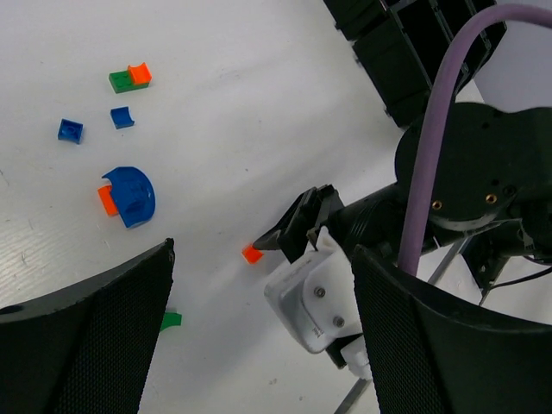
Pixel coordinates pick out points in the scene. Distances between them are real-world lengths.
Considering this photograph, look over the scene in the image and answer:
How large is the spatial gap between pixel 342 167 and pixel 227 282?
0.726 ft

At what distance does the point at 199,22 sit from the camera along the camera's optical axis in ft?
1.232

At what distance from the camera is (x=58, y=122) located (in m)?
0.283

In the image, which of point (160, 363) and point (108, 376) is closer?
point (108, 376)

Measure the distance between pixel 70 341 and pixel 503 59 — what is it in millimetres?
875

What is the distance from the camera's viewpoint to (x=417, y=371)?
80mm

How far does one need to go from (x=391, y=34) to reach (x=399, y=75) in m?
0.058

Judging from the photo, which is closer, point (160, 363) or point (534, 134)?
point (534, 134)

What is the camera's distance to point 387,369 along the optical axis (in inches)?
3.98

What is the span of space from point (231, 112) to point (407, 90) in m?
0.272

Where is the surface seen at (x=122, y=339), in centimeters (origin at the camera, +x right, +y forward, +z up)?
(-4.6, 10.0, -3.9)

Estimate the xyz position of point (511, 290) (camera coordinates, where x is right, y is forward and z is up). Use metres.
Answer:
(0.449, 0.635, -0.154)

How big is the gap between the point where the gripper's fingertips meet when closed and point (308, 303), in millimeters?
43

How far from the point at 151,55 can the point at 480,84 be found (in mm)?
715

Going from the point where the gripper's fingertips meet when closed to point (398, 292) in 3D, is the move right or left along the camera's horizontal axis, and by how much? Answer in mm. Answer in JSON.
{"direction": "right", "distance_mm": 40}

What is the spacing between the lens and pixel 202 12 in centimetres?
38.0

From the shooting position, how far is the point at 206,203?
341 millimetres

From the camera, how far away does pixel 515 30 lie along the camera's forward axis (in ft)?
2.151

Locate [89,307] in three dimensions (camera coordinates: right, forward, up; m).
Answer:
(-0.046, 0.083, -0.024)

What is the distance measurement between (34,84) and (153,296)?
258 mm

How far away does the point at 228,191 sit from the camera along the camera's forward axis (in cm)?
35.7

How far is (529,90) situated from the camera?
2.259 ft

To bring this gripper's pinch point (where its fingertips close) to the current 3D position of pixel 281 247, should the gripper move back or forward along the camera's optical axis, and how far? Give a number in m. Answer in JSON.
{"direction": "forward", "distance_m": 0.079}

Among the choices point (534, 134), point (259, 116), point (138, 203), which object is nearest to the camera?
point (534, 134)

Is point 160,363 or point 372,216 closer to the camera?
point 372,216

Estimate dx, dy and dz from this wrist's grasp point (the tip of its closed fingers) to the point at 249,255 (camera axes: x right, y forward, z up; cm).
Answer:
(-2.0, 20.3, -3.1)

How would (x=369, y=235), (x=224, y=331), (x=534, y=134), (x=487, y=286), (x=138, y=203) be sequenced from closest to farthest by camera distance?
(x=534, y=134) < (x=369, y=235) < (x=138, y=203) < (x=224, y=331) < (x=487, y=286)
